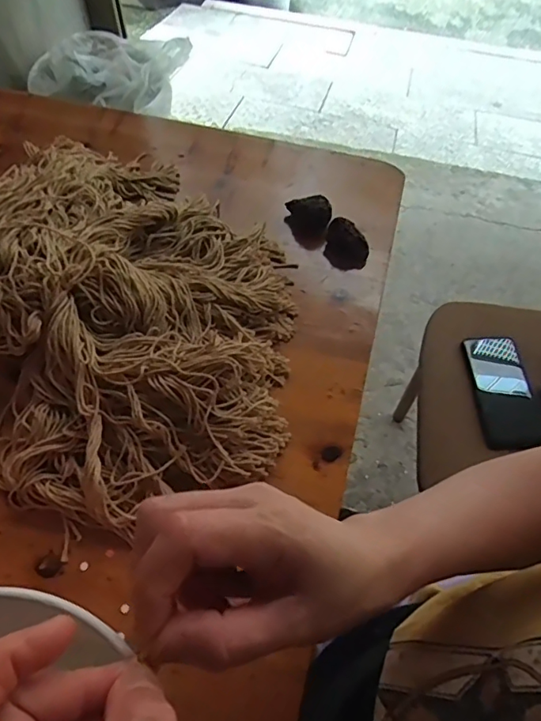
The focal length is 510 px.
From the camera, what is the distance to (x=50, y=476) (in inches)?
13.64

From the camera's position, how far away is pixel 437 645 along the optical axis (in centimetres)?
30.8

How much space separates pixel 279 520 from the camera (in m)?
0.20

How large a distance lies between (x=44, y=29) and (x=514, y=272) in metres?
1.25

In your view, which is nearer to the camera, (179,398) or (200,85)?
(179,398)

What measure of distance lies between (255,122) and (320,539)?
170.8cm

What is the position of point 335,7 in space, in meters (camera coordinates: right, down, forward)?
(0.289, -1.565, 2.276)

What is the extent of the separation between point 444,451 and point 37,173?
576 millimetres

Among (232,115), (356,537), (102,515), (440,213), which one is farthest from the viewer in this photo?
(232,115)

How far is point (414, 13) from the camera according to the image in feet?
7.19

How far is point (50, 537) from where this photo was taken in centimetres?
34.5

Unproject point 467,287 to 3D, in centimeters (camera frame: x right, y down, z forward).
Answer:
(50.8, -18.8, 132.0)

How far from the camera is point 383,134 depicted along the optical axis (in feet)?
5.59

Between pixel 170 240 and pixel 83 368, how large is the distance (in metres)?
0.15

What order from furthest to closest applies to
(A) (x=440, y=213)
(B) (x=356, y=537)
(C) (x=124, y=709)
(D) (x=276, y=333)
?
(A) (x=440, y=213), (D) (x=276, y=333), (B) (x=356, y=537), (C) (x=124, y=709)

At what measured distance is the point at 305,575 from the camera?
8.10 inches

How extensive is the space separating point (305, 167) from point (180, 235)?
0.17 m

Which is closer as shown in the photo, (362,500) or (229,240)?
(229,240)

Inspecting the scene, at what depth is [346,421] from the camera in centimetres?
39.2

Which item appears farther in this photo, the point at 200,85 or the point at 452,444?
the point at 200,85

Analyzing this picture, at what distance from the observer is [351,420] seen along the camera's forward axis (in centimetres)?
39.3

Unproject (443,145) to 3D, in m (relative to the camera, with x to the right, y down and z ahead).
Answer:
(0.584, -0.726, 1.735)

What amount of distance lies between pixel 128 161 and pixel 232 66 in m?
1.59
